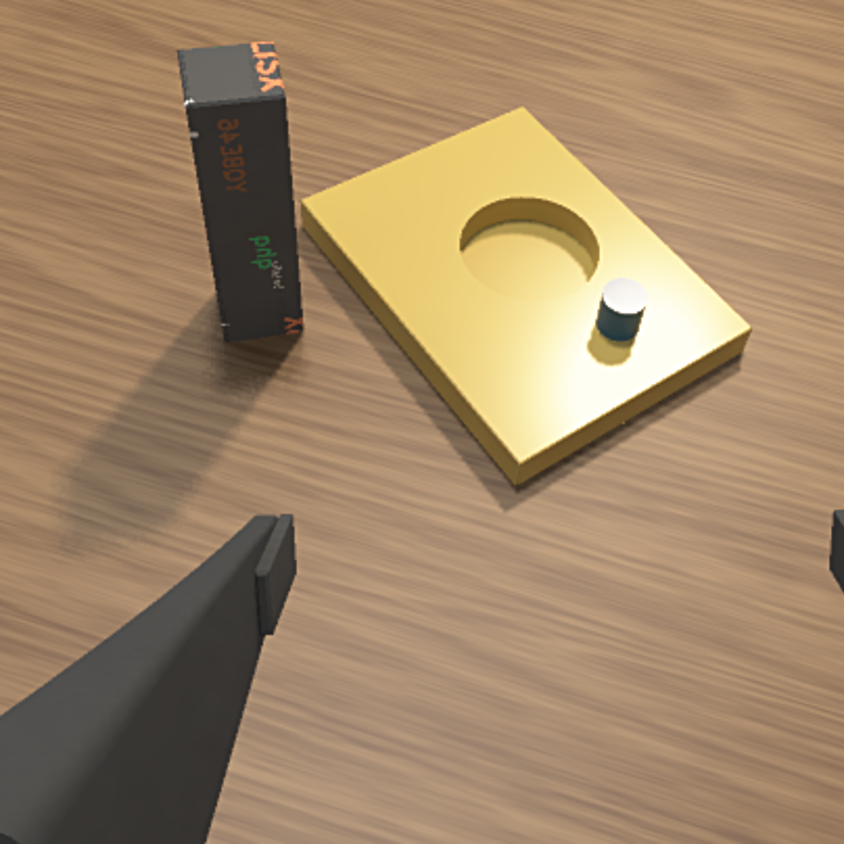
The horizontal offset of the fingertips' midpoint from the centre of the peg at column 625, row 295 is 17.5 cm.
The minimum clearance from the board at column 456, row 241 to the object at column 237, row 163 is 1.5 cm.
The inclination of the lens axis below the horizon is 56°.
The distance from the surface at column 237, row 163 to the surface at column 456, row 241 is 9.8 cm.
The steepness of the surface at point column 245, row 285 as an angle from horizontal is 90°.
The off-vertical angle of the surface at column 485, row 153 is 90°.
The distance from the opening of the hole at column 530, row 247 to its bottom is 1.1 cm.
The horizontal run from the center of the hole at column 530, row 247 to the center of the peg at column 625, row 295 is 4.3 cm.
